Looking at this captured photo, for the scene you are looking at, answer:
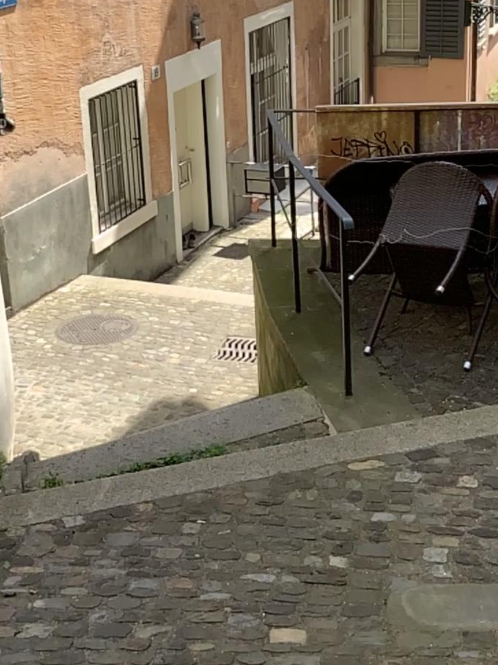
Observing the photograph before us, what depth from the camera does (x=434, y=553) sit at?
388 centimetres

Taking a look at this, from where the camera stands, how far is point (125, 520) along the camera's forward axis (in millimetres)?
4270

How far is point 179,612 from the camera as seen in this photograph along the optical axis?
351cm

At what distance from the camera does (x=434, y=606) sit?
11.4ft

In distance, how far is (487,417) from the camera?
16.2 ft

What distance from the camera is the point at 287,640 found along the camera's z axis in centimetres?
331

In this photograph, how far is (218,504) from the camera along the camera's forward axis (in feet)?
14.3
